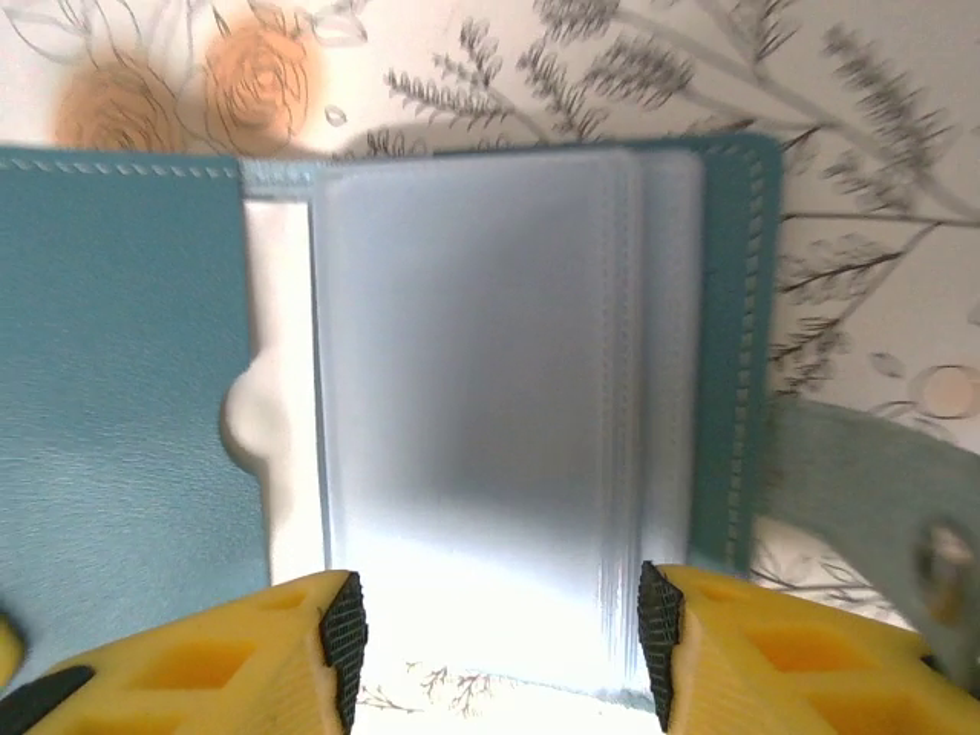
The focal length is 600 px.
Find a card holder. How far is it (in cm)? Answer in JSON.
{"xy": [506, 297], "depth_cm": 10.0}
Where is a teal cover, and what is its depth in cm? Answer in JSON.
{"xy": [155, 297], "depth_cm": 11.4}
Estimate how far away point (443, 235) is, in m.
0.102
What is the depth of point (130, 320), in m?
0.113
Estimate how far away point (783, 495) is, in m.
0.102
